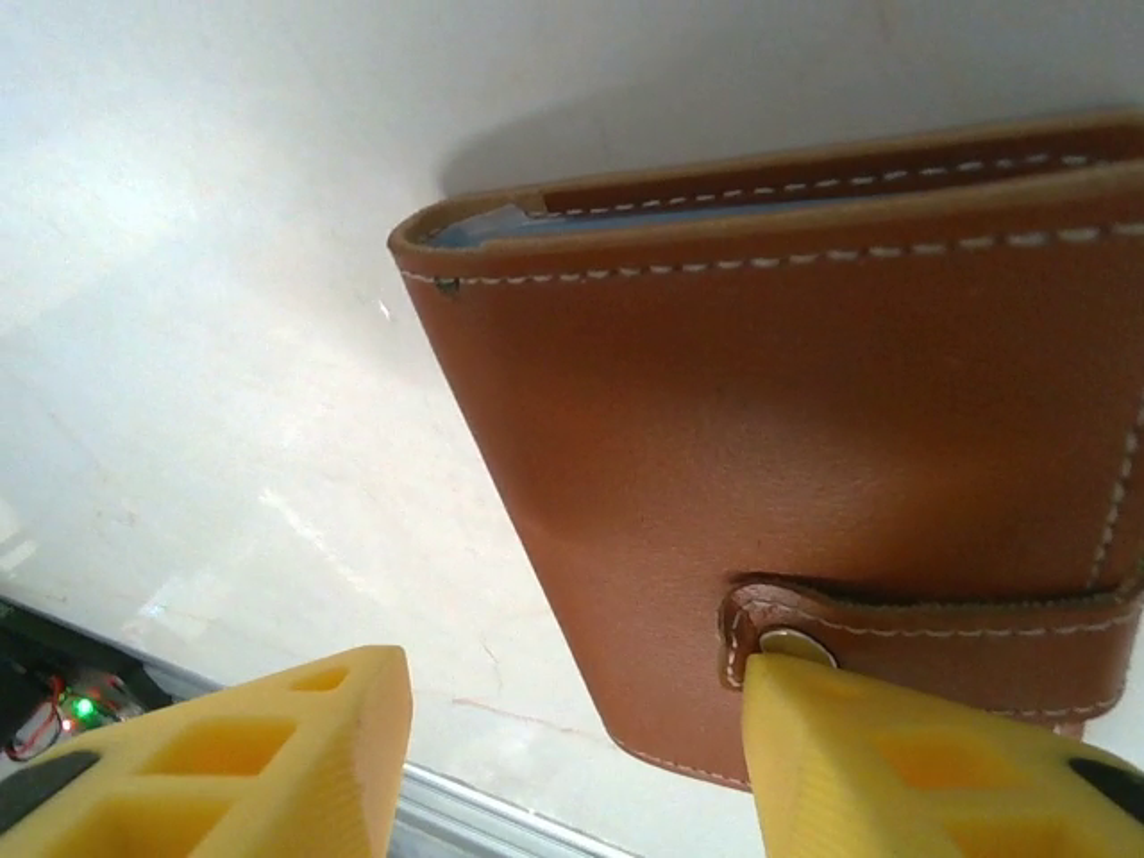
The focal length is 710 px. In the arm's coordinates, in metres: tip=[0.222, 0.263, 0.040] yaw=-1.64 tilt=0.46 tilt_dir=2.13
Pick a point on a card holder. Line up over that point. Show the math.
Card holder: pixel (789, 449)
Spot straight below the gripper: (603, 622)
Offset right in the image ≈ 0.018 m
Offset up in the image ≈ 0.039 m
Image right, in the arm's axes = (cos(yaw), sin(yaw)) = (cos(-1.64), sin(-1.64)) = (-0.069, -0.998)
Image up, in the arm's axes = (-sin(yaw), cos(yaw)) = (0.998, -0.069)
Move = offset right × image right + offset up × image up = 0.018 × (-0.069, -0.998) + 0.039 × (0.998, -0.069) = (0.038, -0.021) m
Goal = tip + move = (0.222, 0.263) + (0.038, -0.021) = (0.260, 0.242) m
Distance to move = √(0.038² + (-0.021)²) = 0.043 m
Lined up to begin with (within 0.02 m)? 0.043 ≥ 0.02, so no
